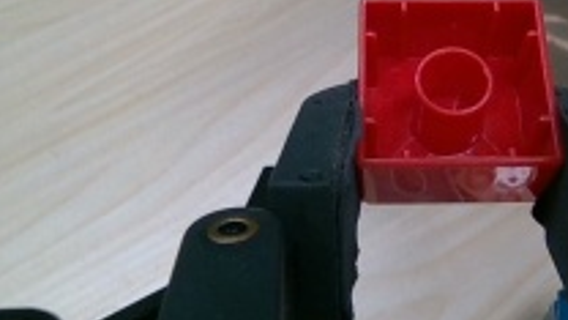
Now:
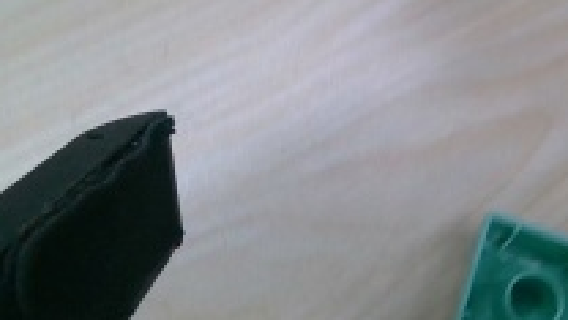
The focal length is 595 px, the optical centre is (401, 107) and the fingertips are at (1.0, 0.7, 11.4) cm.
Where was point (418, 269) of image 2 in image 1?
out of view
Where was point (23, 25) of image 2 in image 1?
[52, 252]
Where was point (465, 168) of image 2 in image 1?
out of view
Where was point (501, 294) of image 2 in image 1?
out of view
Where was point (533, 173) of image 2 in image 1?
out of view
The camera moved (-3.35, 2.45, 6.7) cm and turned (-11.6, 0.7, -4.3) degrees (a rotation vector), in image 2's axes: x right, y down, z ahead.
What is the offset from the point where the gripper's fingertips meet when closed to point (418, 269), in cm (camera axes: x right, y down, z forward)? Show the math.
Same point in image 1: out of view, so can't triangulate
Estimated depth ≈ 15.6 cm
Right of the camera = (x − centre x) × depth ÷ focal length = (418 − 401) × 15.6 ÷ 595 = 0.4 cm
Down from the camera = (y − centre y) × depth ÷ focal length = (269 − 107) × 15.6 ÷ 595 = 4.2 cm
From the fingertips = (right, down, depth) − fingertips = (0.4, 4.2, 15.6) − (1.0, 0.7, 11.4) = (-0.6, 3.5, 4.2) cm
Between the fingers? no
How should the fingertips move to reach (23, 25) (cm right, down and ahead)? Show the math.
Same point in image 1: (52, 252)
Lens distortion: small
Without the rotation = (52, 252) rotated by (11.6, -0.7, 4.3) degrees = (45, 103)
Disparity in y = 103 − 25 = 78 px
Pixels from centre = 103 − 107 = -4 px
Depth = (focal length × move down − pixels from centre × move ahead) ÷ disparity = (595 × 2.45 − (-4) × 6.7) ÷ 78 = (1457.75 − (-26.8)) ÷ 78 = 1484.55 ÷ 78 = 19.0 cm
Right of the camera ≈ -12.2 cm
Down from the camera ≈ -2.6 cm
From the fingertips = (right, down, depth) − fingertips = (-12.2, -2.6, 19.0) − (1.0, 0.7, 11.4) = (-13.2, -3.3, 7.6) cm
Between the fingers? no
